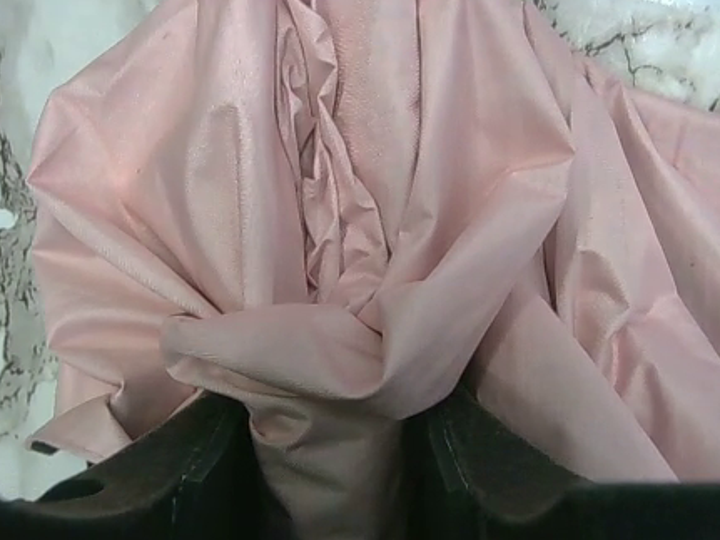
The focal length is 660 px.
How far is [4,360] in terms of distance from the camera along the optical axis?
185 millimetres

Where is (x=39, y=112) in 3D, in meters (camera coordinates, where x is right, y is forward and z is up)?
(-0.085, 0.174, 0.041)

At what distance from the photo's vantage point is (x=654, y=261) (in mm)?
117

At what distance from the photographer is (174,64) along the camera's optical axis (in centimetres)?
11.0

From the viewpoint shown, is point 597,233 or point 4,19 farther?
point 4,19

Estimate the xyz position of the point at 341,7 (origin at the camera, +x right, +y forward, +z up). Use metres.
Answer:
(-0.003, 0.100, 0.040)

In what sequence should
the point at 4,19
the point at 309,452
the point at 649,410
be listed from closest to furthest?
1. the point at 309,452
2. the point at 649,410
3. the point at 4,19

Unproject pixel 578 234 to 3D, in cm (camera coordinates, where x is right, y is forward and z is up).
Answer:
(3.8, 11.3, 0.6)

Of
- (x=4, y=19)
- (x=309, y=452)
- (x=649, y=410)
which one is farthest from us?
(x=4, y=19)

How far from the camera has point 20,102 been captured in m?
0.175

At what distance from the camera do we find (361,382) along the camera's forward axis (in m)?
0.091

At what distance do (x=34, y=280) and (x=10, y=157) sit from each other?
0.109ft

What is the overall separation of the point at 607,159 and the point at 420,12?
4.2 centimetres

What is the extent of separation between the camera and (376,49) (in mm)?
98

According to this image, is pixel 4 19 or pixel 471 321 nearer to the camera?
pixel 471 321

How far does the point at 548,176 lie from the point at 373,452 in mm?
49

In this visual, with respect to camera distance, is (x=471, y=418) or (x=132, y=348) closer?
(x=471, y=418)

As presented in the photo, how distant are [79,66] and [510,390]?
13.7 cm

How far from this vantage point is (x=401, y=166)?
0.099 m

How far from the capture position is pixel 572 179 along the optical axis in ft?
0.367

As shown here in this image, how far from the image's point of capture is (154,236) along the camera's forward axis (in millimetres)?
111

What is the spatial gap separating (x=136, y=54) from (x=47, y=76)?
7.5 cm
